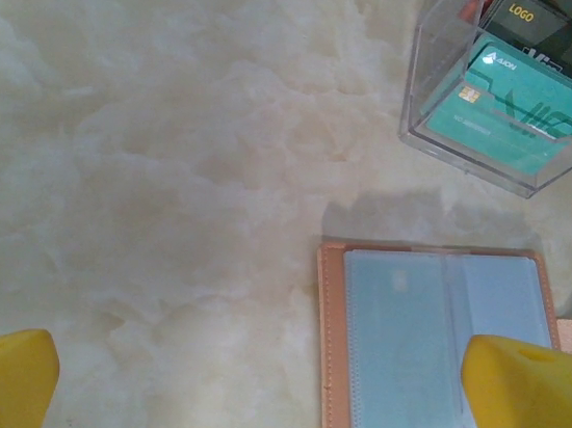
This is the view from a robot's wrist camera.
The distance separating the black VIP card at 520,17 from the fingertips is 24 centimeters.
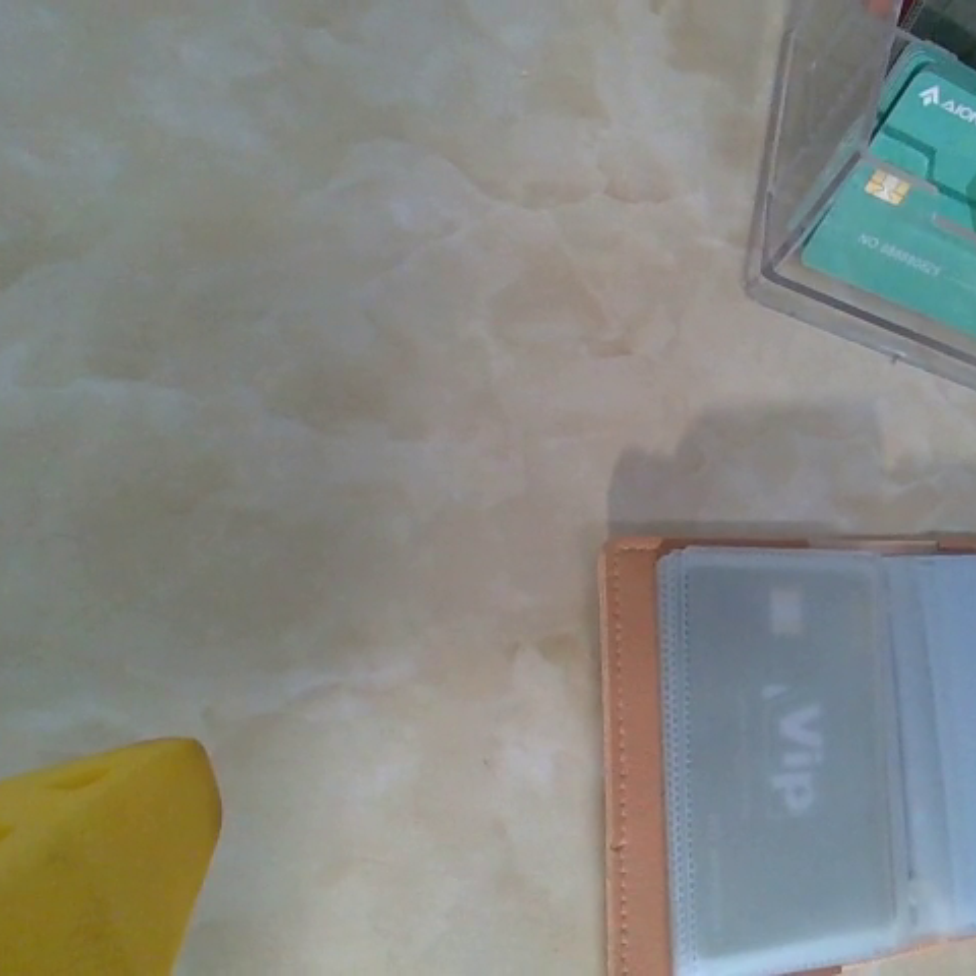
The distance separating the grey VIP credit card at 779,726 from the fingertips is 11 centimeters.
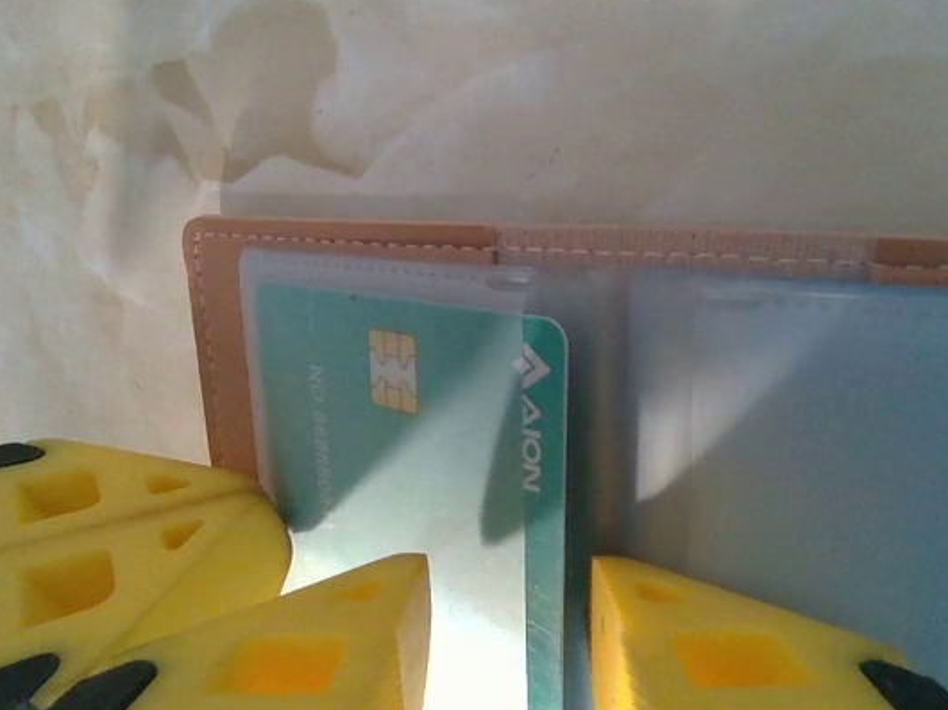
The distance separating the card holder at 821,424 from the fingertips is 4 centimeters.
